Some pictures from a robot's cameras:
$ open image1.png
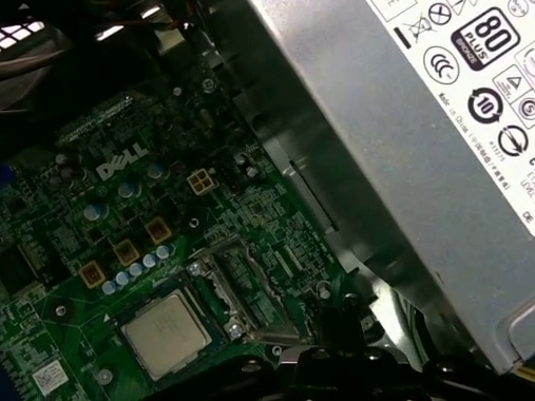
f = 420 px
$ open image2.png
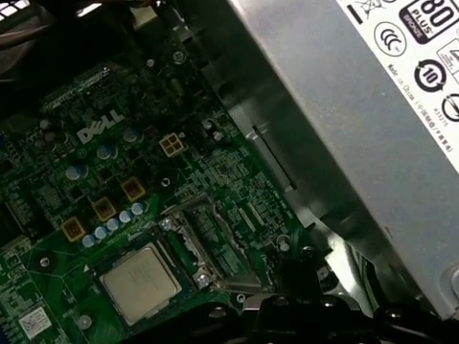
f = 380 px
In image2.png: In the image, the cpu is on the left.
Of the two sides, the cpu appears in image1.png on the left.
